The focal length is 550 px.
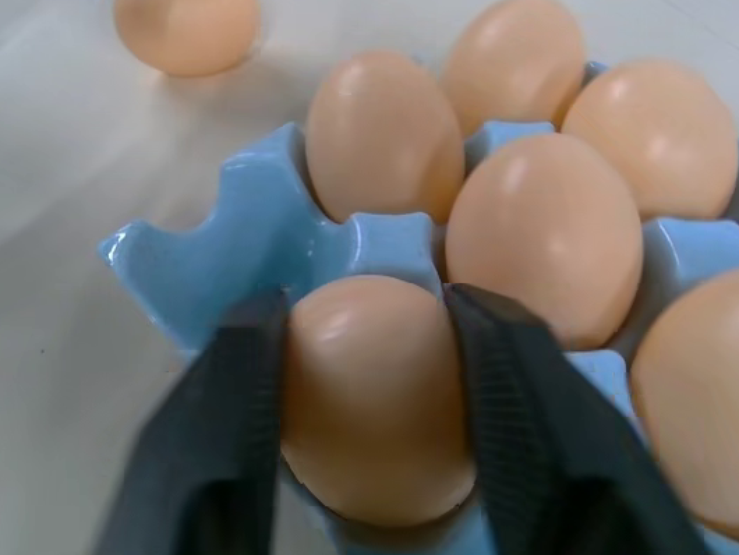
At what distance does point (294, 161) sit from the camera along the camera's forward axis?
0.122 meters

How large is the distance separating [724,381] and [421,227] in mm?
56

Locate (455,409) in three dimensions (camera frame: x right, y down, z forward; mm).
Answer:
(13, 20, 85)

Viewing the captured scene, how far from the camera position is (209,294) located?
116mm

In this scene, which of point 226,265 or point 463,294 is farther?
point 226,265

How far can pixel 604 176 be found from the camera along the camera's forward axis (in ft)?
0.338

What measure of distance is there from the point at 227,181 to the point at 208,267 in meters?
0.019

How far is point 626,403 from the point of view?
93 millimetres

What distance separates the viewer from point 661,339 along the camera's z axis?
0.097 meters

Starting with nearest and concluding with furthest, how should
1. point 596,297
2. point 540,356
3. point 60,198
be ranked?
point 540,356 < point 596,297 < point 60,198

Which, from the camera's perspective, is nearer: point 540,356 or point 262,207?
point 540,356

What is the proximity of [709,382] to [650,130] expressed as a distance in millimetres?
57

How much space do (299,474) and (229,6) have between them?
0.146 m

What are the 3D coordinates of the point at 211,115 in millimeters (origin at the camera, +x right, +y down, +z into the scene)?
(-54, -56, 183)

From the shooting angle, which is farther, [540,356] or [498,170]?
[498,170]

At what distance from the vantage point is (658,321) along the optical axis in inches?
3.97

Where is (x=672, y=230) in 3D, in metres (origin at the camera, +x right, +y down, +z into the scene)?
(0.060, -0.009, 0.111)

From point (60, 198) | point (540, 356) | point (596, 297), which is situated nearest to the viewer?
point (540, 356)

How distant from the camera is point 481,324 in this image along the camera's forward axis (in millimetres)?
79

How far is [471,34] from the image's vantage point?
0.139 metres

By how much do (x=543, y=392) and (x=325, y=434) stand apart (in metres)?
0.034

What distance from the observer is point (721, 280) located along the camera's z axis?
0.316ft

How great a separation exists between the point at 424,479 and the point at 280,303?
0.035 meters
